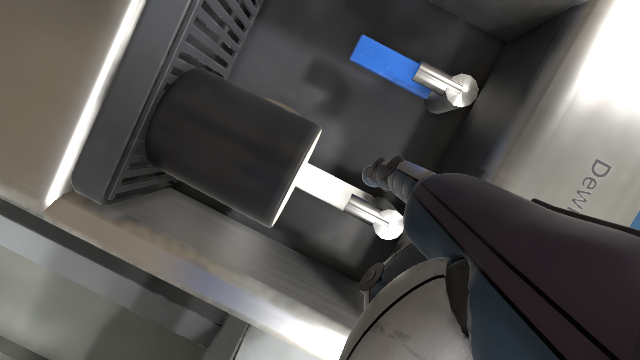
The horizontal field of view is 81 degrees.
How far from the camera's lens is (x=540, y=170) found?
0.747ft

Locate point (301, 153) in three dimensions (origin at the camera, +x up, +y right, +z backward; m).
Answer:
(0.016, -0.011, -0.228)

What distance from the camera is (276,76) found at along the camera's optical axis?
1.093 ft

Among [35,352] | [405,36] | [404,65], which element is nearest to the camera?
[404,65]

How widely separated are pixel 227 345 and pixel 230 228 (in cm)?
21.8

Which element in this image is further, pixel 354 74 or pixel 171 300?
pixel 171 300

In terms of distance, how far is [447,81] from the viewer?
0.267 m

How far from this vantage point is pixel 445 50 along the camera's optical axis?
1.070 feet

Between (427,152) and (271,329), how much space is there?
0.650 feet

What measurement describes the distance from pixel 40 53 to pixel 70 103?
0.113 ft

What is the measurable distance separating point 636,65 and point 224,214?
318 mm

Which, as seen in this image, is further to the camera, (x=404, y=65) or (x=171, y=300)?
(x=171, y=300)

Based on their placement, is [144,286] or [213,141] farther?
[144,286]

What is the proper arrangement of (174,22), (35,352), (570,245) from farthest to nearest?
1. (35,352)
2. (174,22)
3. (570,245)

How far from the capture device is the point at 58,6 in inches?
8.94

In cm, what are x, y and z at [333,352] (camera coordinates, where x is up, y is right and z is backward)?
(-11.4, 0.9, -24.8)

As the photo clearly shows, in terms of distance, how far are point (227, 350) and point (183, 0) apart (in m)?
0.392

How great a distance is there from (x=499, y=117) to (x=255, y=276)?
0.661 feet

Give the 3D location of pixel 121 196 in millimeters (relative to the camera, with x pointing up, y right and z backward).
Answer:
(-11, -135, -256)

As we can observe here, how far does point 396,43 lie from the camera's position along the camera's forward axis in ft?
1.072

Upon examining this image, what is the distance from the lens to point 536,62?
0.247m

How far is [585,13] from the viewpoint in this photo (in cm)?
22.5

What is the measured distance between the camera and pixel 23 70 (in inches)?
9.12
